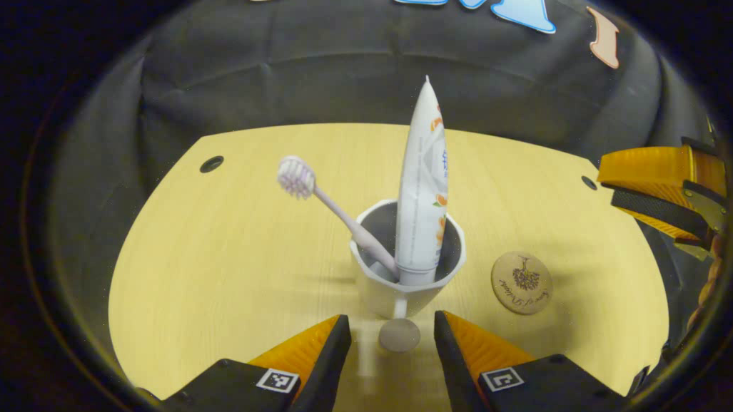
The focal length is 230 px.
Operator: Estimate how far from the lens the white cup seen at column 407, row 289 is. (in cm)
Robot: 12.4
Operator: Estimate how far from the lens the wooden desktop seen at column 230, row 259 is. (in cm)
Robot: 24.4
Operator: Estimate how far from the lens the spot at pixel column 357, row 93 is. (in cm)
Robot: 50.0
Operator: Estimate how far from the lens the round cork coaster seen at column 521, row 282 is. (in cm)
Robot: 21.9
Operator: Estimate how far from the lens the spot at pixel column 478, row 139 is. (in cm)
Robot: 47.7
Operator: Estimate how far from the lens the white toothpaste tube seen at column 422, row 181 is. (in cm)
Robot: 13.3
